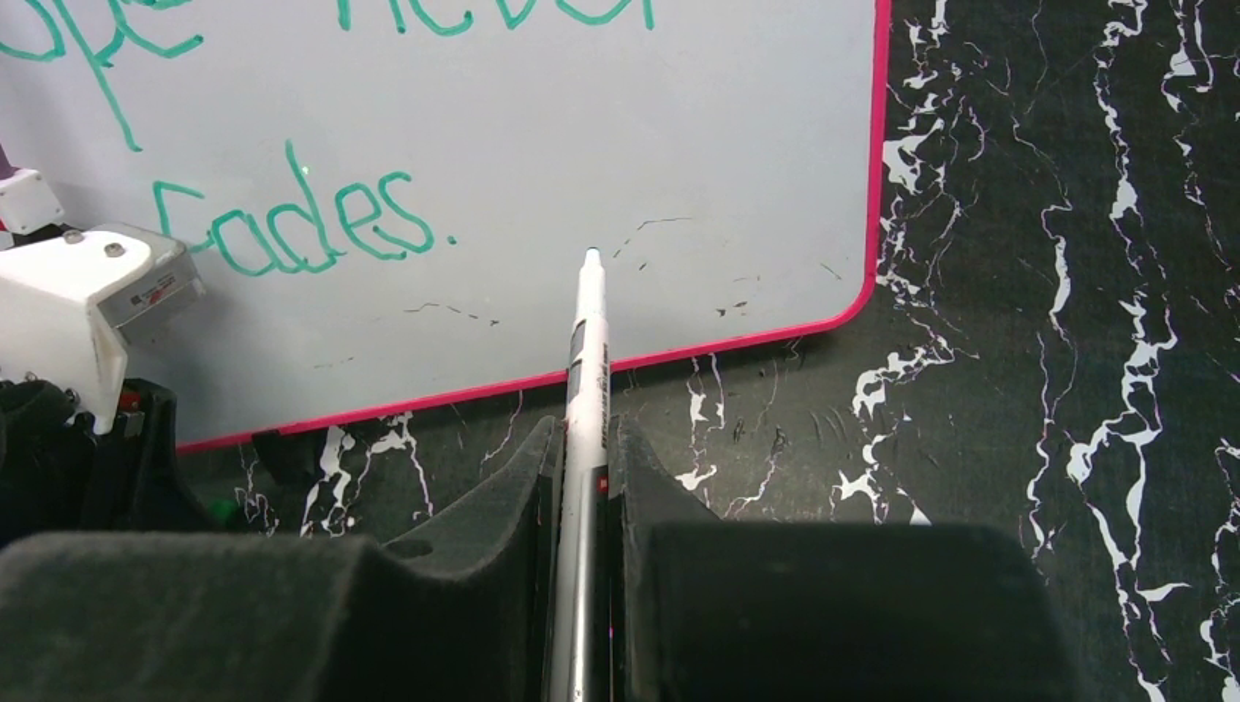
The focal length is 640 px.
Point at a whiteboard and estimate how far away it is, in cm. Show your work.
Location: (389, 154)
Edges: (70, 221), (876, 221)
Size in the image = 876 - 70 = 806 px
Physical size: about 34.5 cm
Distance = focal length * physical size / size in the image = 640 * 34.5 / 806 = 27.4 cm
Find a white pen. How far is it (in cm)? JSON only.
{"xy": [579, 635], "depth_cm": 9.8}
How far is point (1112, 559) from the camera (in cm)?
29.8
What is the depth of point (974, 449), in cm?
32.0
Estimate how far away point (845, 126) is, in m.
0.268
